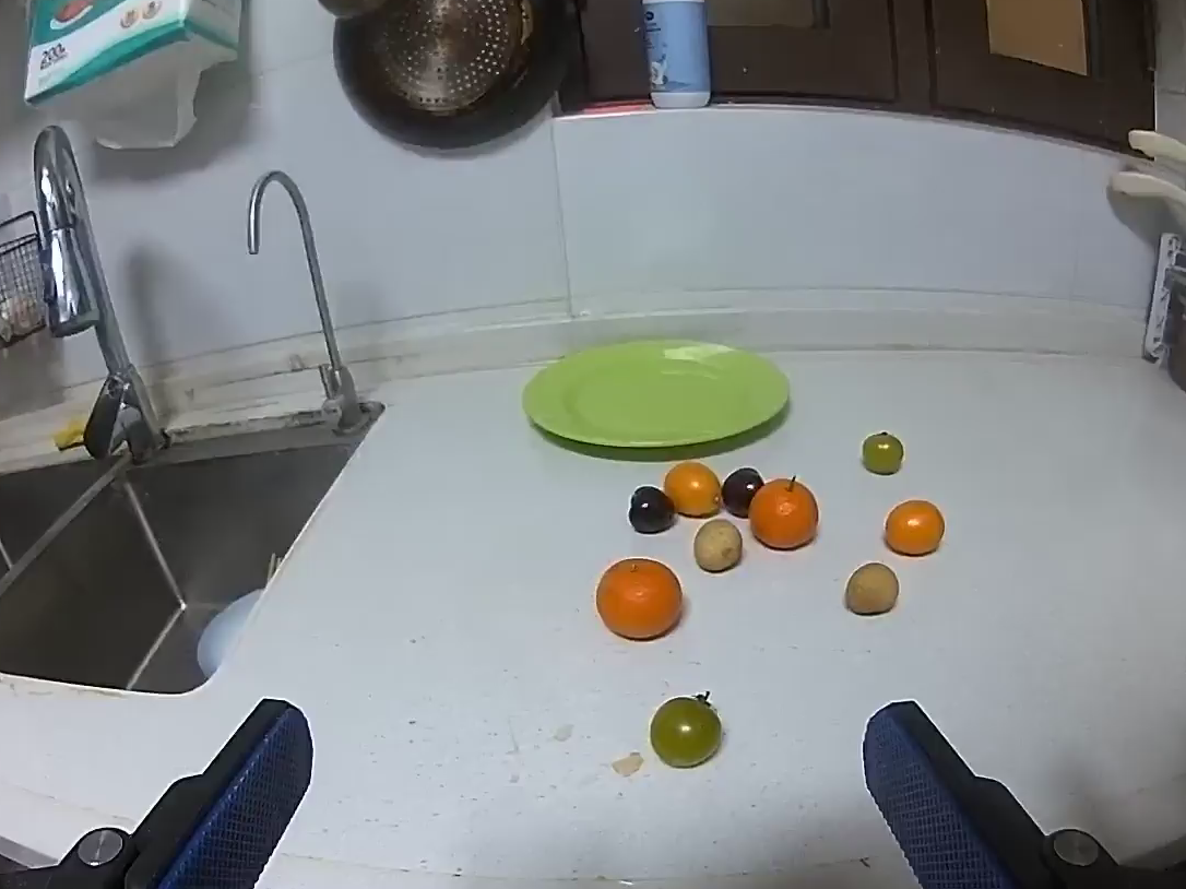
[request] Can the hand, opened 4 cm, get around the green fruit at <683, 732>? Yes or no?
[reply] Yes.
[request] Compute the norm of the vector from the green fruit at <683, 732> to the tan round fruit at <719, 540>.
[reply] 13.1 cm.
